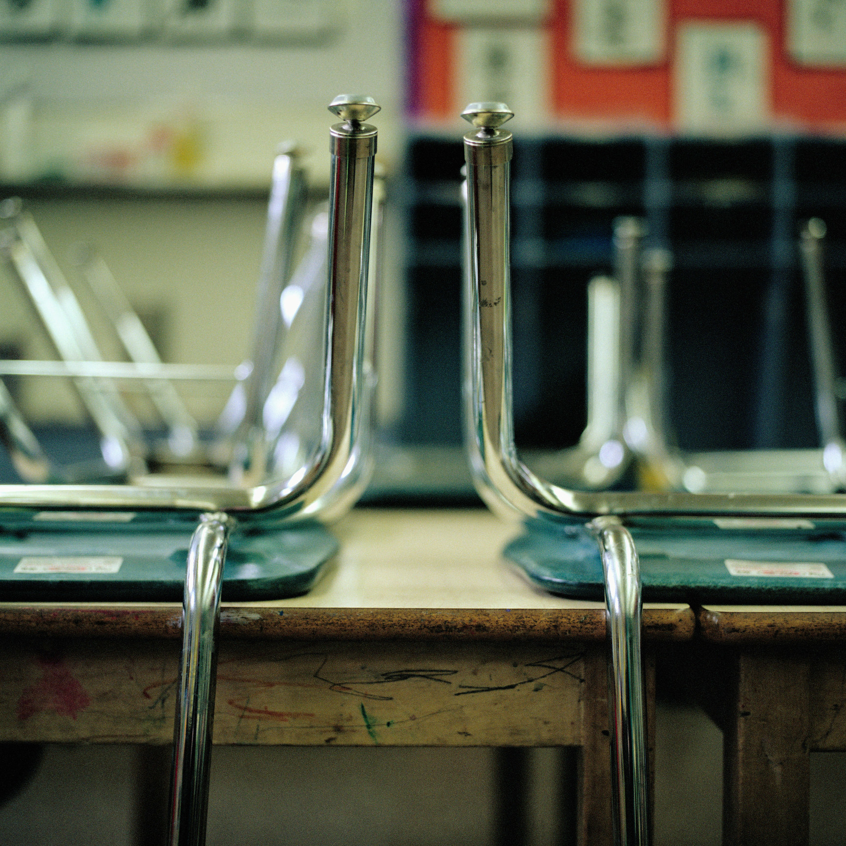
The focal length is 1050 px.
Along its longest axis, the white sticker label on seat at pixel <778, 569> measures 6.1cm.
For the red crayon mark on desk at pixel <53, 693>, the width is 3.6cm.
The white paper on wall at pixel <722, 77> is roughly 22.9cm across.
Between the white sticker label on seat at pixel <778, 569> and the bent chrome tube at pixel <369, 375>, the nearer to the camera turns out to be the white sticker label on seat.
